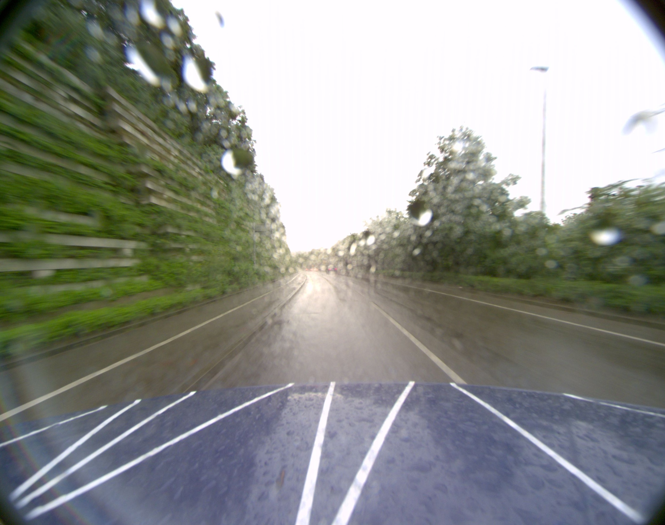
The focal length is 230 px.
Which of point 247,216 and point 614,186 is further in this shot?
point 247,216

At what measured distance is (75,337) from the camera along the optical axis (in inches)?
169

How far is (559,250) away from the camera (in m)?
8.64

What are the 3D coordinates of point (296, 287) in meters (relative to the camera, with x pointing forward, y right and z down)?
(16.42, -2.65, 1.56)

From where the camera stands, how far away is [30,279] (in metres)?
5.18

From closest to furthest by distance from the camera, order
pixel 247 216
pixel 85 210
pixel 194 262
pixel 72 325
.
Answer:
pixel 72 325 < pixel 85 210 < pixel 194 262 < pixel 247 216

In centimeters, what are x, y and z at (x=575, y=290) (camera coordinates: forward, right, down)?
(652, 675, 70)

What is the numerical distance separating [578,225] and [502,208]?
130 inches

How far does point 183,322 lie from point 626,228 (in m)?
12.1

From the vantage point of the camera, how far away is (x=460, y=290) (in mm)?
10953

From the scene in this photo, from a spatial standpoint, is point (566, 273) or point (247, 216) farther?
point (247, 216)

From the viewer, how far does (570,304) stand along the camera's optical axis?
6.65 metres

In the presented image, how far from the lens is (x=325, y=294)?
12.6 m

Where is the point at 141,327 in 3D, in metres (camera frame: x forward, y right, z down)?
(5.62, -4.62, 1.50)

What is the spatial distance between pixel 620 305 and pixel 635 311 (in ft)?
0.85

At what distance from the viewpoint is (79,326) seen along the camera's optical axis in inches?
174

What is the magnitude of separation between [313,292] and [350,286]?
132 inches

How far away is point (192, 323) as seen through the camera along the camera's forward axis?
625cm

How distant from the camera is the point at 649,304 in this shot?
499 cm

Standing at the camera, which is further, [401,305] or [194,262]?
[194,262]

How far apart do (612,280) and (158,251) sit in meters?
15.0

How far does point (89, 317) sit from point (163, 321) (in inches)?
55.1

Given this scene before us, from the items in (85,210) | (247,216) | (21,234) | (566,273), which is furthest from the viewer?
(247,216)
